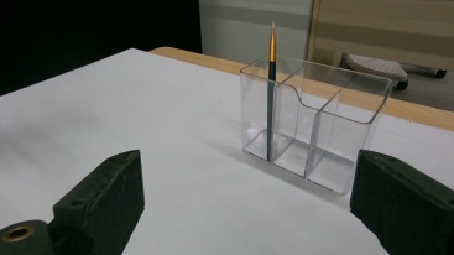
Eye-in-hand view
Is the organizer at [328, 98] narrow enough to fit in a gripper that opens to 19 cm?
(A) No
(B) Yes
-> (B) Yes
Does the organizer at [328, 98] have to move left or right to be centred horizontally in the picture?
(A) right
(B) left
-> (B) left
